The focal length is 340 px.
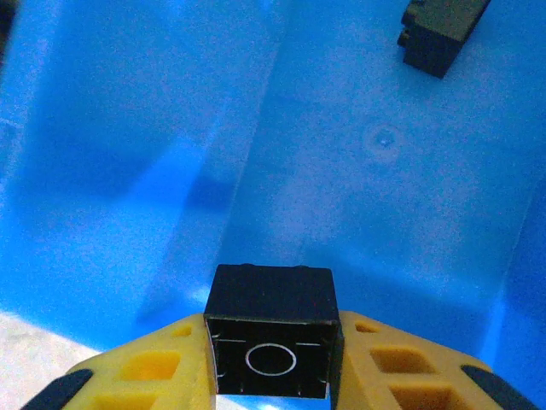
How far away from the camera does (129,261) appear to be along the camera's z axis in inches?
4.31

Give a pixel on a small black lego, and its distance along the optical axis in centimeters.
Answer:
(271,337), 8.1 centimeters

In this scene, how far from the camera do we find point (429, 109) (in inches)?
5.84

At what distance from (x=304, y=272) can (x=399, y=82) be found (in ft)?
0.36

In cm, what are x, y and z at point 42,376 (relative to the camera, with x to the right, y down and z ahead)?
(-13.7, 10.3, 20.1)

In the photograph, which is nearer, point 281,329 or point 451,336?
point 281,329

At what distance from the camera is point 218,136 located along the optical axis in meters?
0.14

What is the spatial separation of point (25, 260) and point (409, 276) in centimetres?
13.7

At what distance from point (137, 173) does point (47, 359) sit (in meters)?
0.17

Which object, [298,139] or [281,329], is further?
[298,139]

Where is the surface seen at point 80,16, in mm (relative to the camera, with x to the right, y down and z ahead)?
(-40, -40, 71)

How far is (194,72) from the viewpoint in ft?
0.37

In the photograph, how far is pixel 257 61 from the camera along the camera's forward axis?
6.22 inches

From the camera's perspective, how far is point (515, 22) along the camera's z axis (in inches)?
5.57

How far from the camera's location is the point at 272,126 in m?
0.17

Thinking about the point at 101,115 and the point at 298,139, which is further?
the point at 298,139

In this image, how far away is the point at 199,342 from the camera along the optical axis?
2.87 inches

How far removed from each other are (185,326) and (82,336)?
0.04 metres

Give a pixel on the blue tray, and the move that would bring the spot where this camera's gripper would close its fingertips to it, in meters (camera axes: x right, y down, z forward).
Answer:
(128, 128), offset (-0.041, -0.057, 0.000)
